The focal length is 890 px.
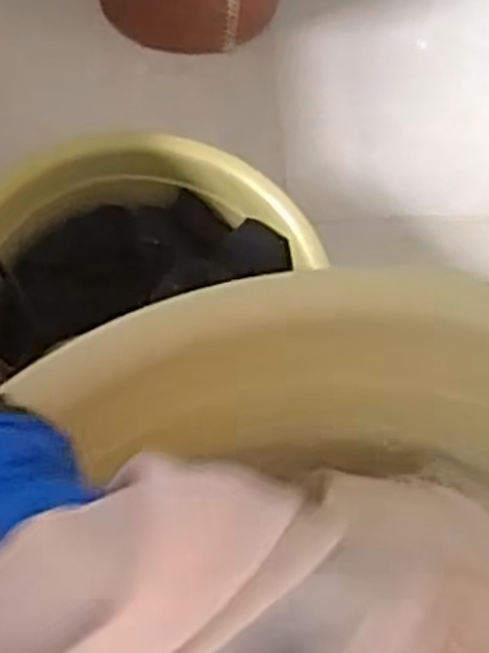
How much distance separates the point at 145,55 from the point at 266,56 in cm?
15.5

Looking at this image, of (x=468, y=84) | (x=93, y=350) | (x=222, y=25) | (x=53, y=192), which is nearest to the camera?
(x=93, y=350)

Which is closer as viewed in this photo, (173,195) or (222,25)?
(173,195)

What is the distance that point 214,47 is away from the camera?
109.5 centimetres

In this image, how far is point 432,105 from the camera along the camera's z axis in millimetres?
1156

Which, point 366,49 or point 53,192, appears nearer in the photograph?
point 53,192

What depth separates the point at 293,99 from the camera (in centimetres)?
113.3

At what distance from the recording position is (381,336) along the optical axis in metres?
0.357

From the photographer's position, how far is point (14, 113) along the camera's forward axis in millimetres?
1147

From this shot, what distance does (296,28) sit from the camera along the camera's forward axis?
44.72 inches

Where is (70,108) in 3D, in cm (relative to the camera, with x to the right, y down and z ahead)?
(-23.1, -29.0, 115.2)

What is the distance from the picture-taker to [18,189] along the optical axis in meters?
0.879

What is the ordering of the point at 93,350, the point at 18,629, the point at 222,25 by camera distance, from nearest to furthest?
the point at 18,629 → the point at 93,350 → the point at 222,25

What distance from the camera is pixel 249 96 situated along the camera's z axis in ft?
3.695

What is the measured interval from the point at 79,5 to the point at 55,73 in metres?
0.093

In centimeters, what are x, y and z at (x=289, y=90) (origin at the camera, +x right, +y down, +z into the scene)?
(5.5, -30.0, 112.9)

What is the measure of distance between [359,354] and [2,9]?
921 mm

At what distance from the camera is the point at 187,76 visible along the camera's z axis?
1129 mm

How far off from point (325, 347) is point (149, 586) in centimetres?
18.9

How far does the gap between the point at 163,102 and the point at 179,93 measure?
2.5cm

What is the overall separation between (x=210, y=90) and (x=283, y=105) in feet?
0.311

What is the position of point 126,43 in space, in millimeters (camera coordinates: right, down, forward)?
(-151, -364, 1114)

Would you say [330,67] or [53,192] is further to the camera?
[330,67]
